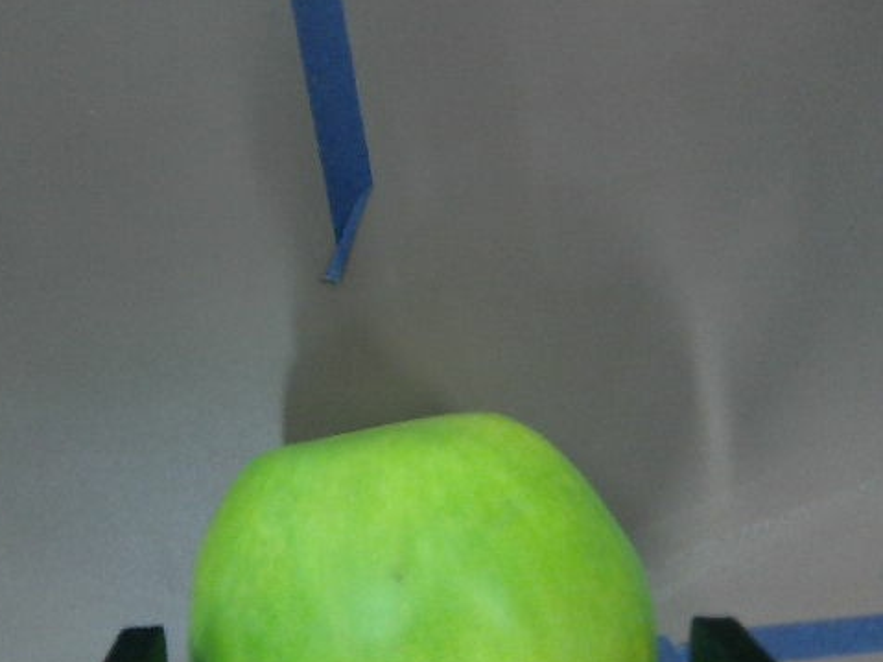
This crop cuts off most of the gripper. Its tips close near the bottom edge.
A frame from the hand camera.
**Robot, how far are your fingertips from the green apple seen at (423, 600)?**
roughly 1.3 in

